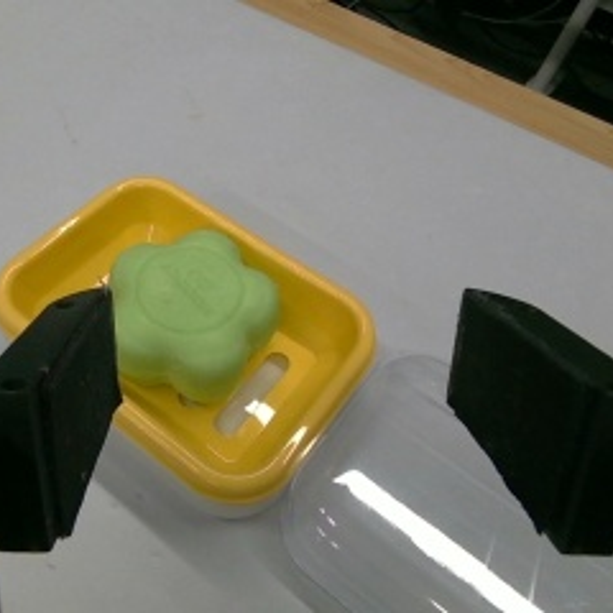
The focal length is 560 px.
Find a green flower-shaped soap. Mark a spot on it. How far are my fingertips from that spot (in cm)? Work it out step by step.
Where the fingertips would meet: at (280, 338), depth ≈ 11.2 cm
Green flower-shaped soap: at (195, 300), depth ≈ 19.4 cm
Forward = object depth − fingertip depth = 19.4 − 11.2 = 8.2 cm
Right of the fingertips ≈ -2.3 cm
Down from the fingertips ≈ -0.9 cm
Total distance = √(forward² + right² + down²) = √(8.2² + (-2.3)² + (-0.9)²) = 8.6 cm
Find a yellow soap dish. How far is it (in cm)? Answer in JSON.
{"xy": [231, 445], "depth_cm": 20.7}
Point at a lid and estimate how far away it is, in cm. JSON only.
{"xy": [407, 529], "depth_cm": 19.9}
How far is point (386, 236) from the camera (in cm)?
27.9
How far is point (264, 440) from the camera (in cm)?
20.3
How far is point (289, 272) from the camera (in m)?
0.219
